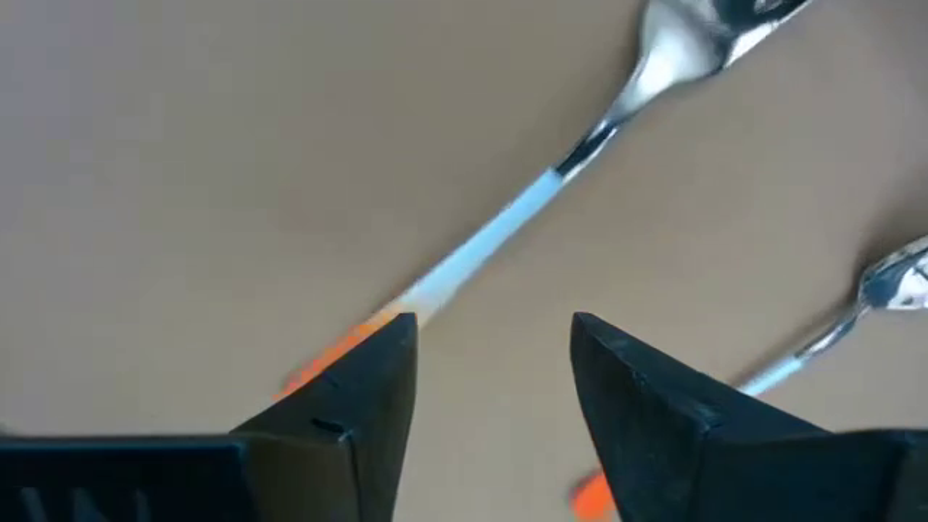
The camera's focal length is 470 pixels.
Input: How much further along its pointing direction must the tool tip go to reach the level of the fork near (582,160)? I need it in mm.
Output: 18 mm.
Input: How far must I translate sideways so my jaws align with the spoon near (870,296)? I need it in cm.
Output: Right 10.6 cm.
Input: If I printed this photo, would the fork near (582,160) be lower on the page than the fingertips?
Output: No.
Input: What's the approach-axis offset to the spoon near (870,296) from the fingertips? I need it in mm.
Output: 26 mm.
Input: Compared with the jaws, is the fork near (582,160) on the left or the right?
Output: Right.
